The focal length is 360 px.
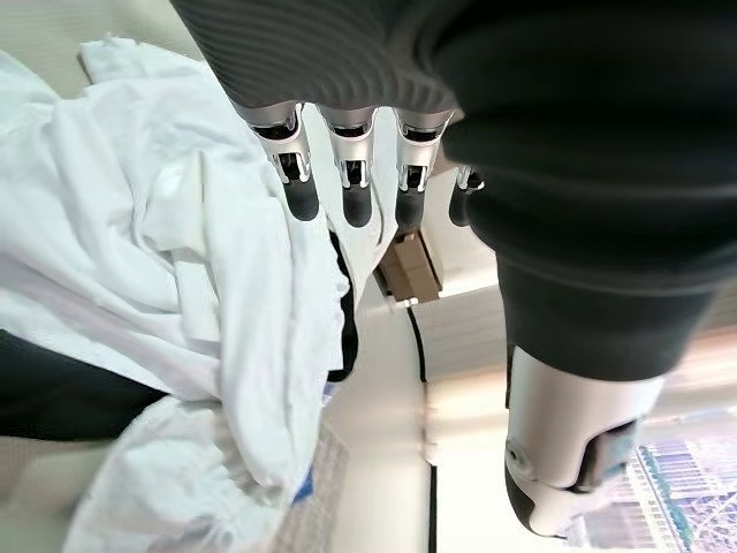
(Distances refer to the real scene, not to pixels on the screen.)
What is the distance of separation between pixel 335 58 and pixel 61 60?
1.075ft

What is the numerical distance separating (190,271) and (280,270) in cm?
6.8

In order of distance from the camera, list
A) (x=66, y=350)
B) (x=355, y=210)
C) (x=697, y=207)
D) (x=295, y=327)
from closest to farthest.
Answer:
1. (x=697, y=207)
2. (x=355, y=210)
3. (x=66, y=350)
4. (x=295, y=327)

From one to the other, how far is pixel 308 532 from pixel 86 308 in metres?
1.098

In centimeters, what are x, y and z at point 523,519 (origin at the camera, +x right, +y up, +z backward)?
(3.3, -5.1, -8.4)

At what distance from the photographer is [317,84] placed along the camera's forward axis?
7.7cm

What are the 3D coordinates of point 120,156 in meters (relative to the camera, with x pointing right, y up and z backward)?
(-0.180, 0.099, -0.246)

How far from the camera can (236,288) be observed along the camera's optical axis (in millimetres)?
265

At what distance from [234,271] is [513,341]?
23.9 centimetres

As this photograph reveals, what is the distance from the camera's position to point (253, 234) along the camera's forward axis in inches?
11.05

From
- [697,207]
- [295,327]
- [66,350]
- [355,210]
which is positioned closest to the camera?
[697,207]

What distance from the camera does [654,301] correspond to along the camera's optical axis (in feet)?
0.159

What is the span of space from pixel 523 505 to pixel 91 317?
10.71 inches

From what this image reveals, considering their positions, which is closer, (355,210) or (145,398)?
(355,210)

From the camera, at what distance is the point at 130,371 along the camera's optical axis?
24.2 centimetres

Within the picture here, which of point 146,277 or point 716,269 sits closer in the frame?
point 716,269

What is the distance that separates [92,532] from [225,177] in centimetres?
28.7

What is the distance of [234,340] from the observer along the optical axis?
26.5cm

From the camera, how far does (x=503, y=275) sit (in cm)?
6.2

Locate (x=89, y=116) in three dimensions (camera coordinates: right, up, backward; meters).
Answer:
(-0.190, 0.119, -0.230)

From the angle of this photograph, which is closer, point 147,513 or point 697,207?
point 697,207

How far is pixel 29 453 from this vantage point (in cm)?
22.8

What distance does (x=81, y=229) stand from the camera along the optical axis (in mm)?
223
